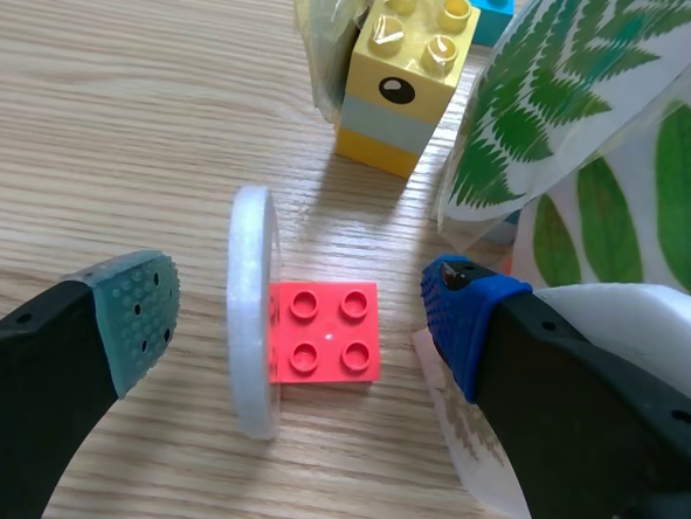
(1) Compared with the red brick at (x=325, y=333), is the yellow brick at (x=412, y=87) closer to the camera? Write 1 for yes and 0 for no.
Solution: 1
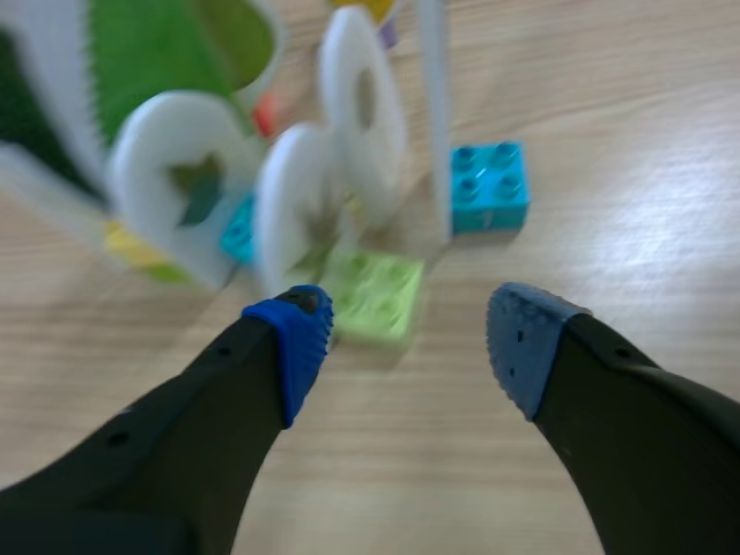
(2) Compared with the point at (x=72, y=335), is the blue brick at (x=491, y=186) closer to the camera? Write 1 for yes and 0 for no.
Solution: 1
